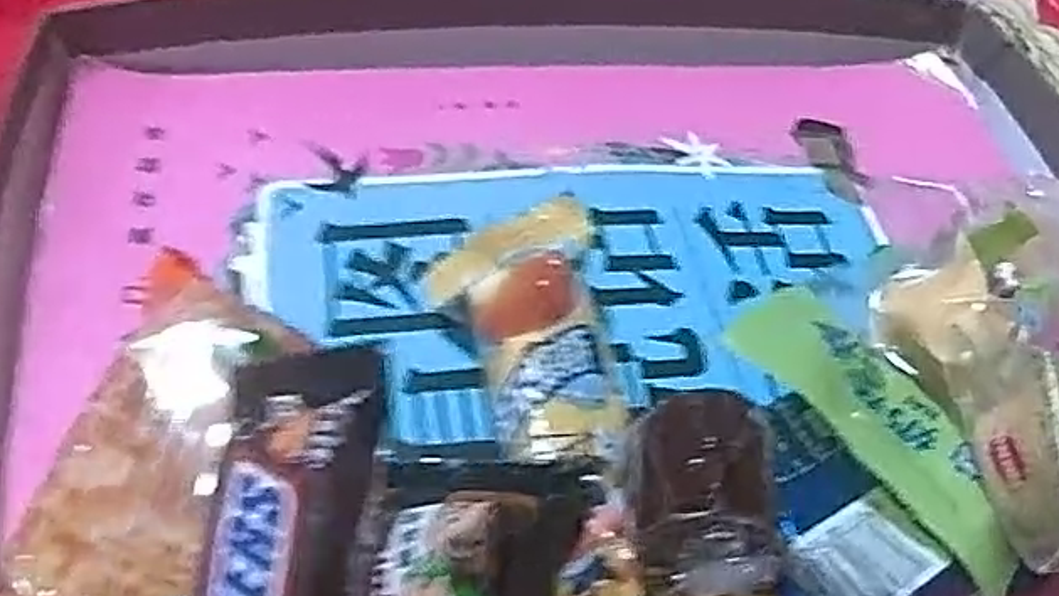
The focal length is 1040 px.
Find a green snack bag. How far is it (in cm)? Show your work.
Position in the image: (783, 334)
Endpoints: (761, 302), (1012, 555)
Span in the image = sqrt((1012 - 761)^2 + (555 - 302)^2) = 356 px
True span: about 7.2 cm
Distance from the camera = focal length * true span / span in the image = 1040 * 7.2 / 356 = 21.0 cm
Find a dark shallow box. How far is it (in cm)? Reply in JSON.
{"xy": [521, 14], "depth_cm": 29.8}
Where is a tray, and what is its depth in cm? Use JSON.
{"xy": [5, 386], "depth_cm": 20.0}
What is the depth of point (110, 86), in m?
0.259
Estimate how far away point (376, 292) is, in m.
0.243
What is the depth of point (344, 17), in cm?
28.1
